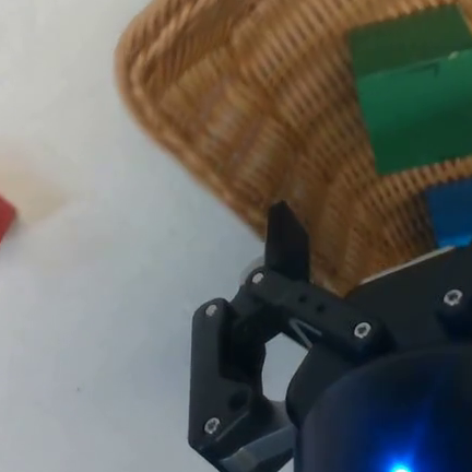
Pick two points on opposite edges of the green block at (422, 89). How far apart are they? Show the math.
Real size ≈ 6.8 cm
Endpoints: (406, 16), (438, 160)
Size in pixels = √((438 − 406)² + (160 − 16)²) = 148 px
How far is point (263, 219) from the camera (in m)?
0.316
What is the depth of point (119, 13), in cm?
31.7
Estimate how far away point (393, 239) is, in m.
0.389
